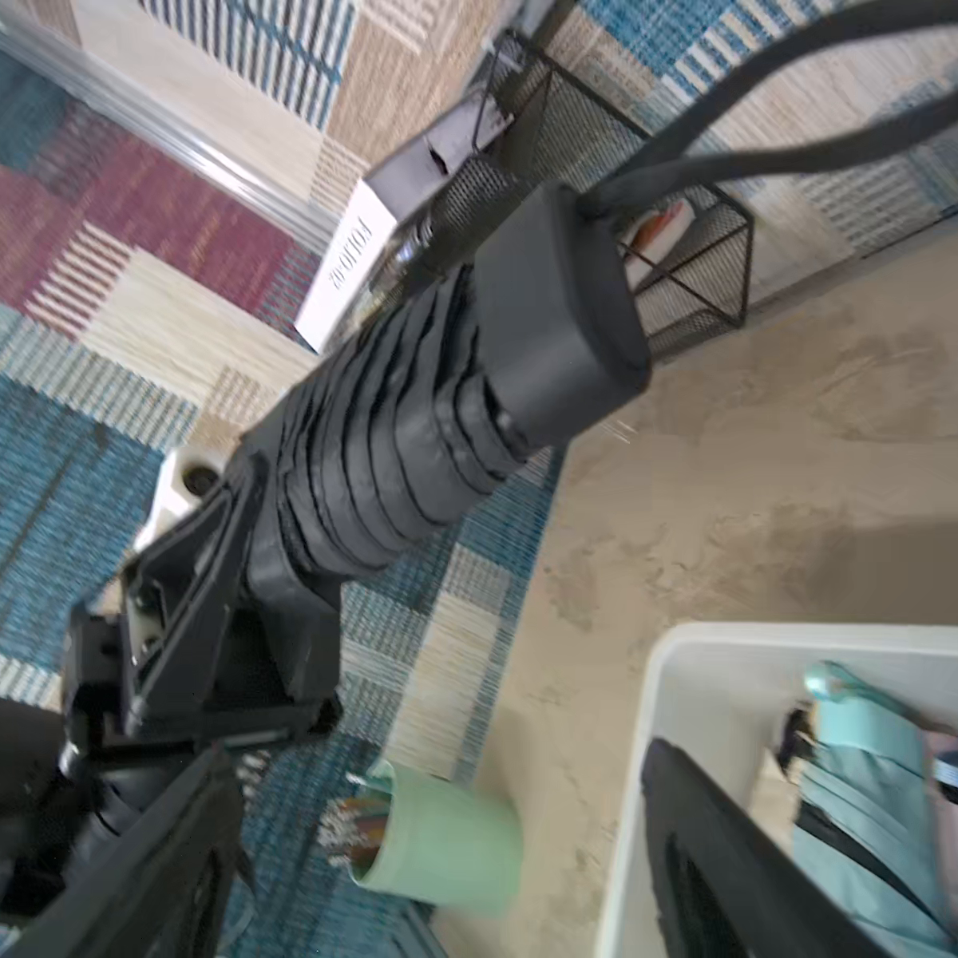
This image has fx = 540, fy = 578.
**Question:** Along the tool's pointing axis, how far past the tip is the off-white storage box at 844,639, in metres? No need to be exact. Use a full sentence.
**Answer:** The approach-axis offset between the TCP and the off-white storage box at 844,639 is 0.13 m.

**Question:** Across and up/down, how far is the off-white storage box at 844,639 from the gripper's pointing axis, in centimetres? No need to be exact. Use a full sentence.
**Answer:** In gripper coordinates, pointing the fingers straight at the off-white storage box at 844,639 calls for a shift of 19 cm to the right and 9 cm down.

